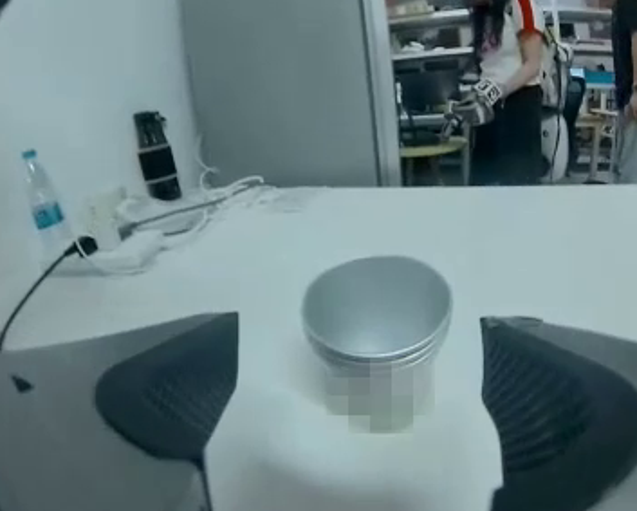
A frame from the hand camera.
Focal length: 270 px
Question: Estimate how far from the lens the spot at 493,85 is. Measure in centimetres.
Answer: 79.4 centimetres

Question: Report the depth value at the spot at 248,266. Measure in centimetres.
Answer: 39.4 centimetres

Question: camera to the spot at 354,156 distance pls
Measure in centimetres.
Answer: 63.9 centimetres

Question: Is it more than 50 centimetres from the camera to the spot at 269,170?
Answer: yep

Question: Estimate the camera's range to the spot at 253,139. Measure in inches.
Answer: 27.4 inches

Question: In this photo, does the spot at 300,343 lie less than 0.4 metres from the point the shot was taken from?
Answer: yep

